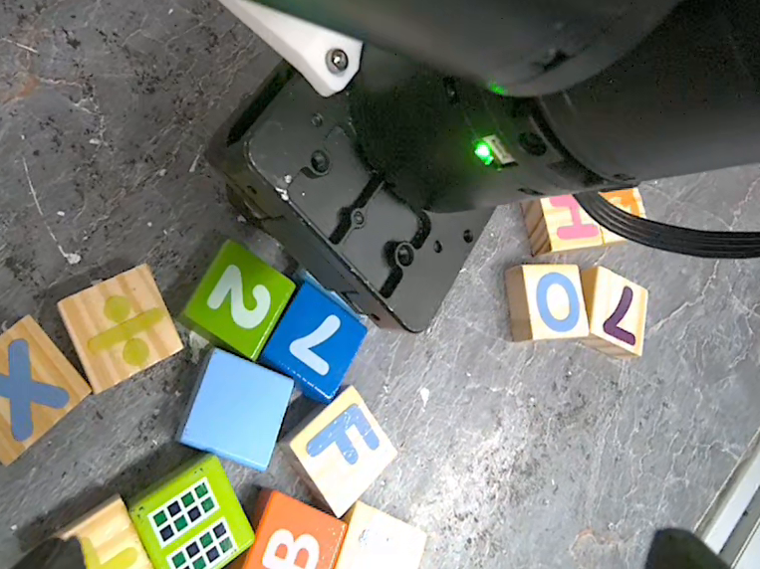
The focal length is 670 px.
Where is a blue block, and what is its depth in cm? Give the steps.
Pixel: (239, 405)
Opposite edges: (195, 394), (280, 425)
Size in the image = √((280 − 195)² + (425 − 394)²) = 90 px
Actual size ≈ 3.0 cm
Depth = focal length × actual size / size in the image = 670 × 3.0 / 90 = 22.3 cm
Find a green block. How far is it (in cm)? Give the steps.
Pixel: (192, 524)
Opposite edges: (163, 481), (220, 568)
Size in the image = √((220 − 163)² + (568 − 481)²) = 104 px
Actual size ≈ 3.0 cm
Depth = focal length × actual size / size in the image = 670 × 3.0 / 104 = 19.3 cm
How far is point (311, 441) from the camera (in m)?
0.227
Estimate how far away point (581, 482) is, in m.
0.281
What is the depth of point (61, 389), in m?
0.203
